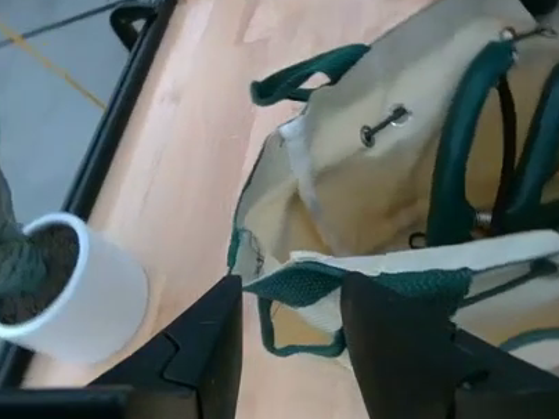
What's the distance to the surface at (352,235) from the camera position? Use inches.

9.4in.

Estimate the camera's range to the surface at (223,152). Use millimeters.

400mm.

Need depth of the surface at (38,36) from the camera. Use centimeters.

292.1cm.

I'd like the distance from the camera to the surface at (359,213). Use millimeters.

233mm.

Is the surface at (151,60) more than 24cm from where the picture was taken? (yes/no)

Yes.

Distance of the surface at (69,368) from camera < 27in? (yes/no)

Yes.

